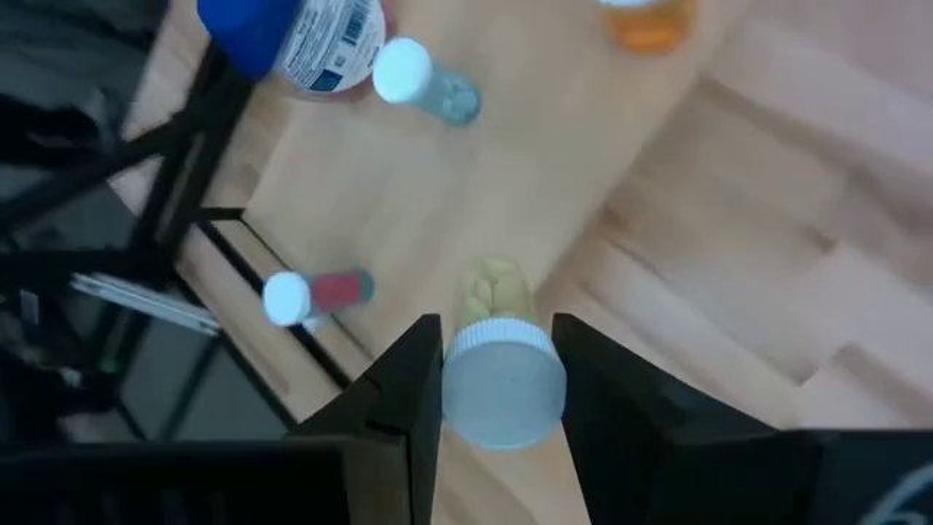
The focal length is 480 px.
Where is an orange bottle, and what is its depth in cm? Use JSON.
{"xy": [649, 24], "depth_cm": 18.3}
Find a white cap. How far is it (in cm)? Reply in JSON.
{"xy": [503, 385], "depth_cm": 8.8}
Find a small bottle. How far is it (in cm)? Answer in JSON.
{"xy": [413, 80], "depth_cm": 19.4}
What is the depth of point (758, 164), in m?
0.31
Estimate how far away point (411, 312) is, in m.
0.27
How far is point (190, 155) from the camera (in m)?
0.57
